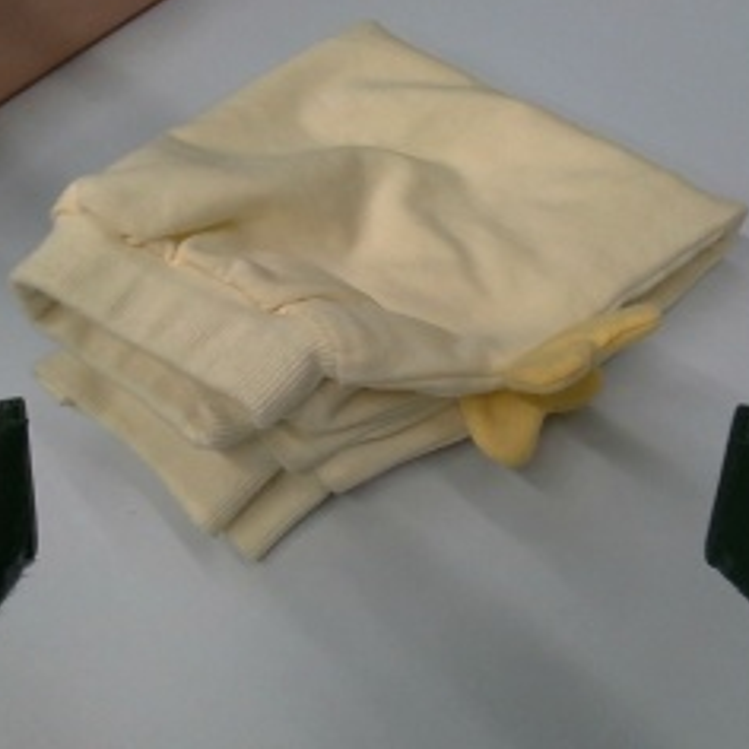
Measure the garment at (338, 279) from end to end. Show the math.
True span ≈ 18.1 cm
Opposite edges: (157, 470), (512, 98)
Span in pixels = sqrt((512 - 157)^2 + (470 - 98)^2) = 514 px
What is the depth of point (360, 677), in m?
0.186
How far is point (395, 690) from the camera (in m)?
0.182
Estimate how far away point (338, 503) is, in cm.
21.4
